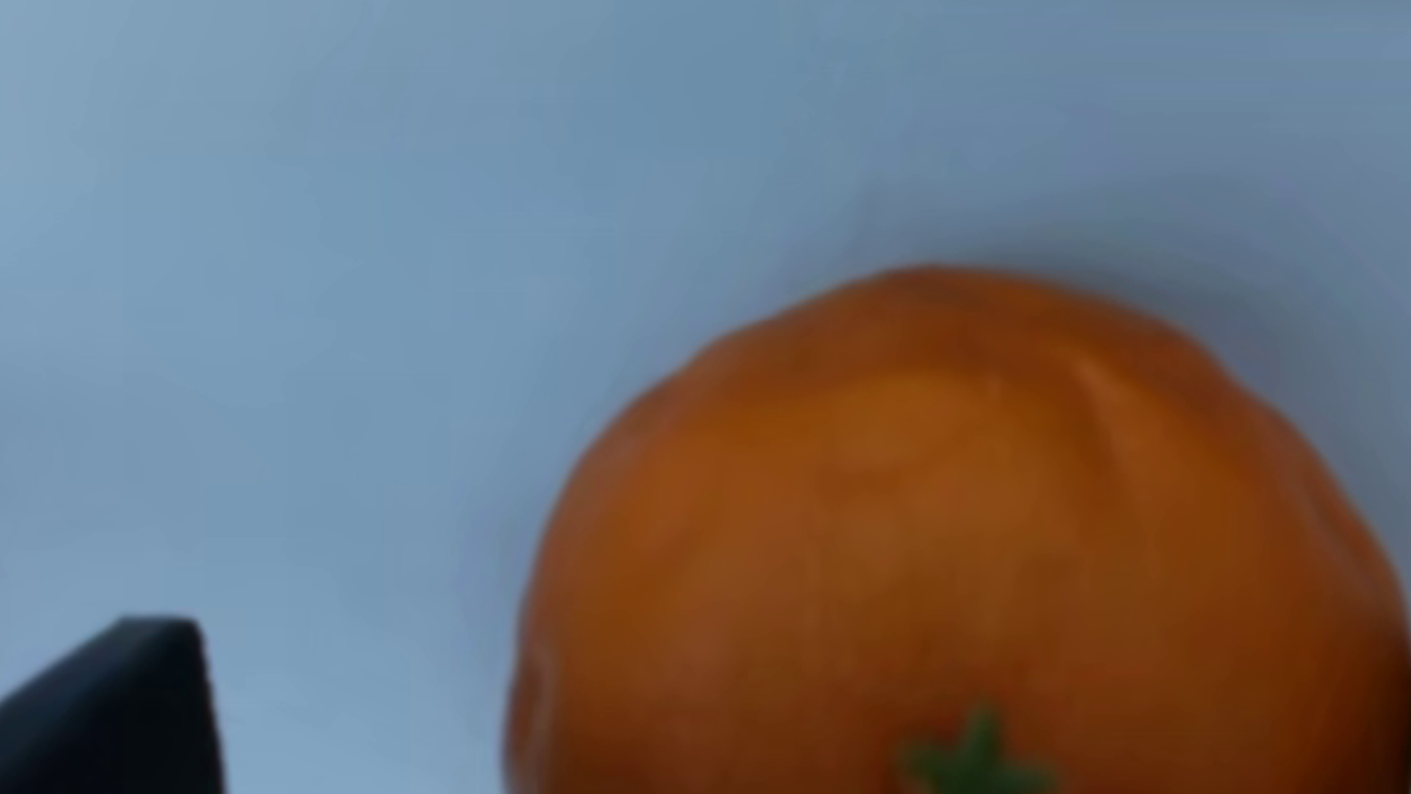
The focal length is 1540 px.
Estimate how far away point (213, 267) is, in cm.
18.3
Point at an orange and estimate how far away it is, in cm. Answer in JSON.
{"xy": [961, 562], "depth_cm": 10.9}
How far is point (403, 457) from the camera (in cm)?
17.8
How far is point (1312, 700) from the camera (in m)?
0.11
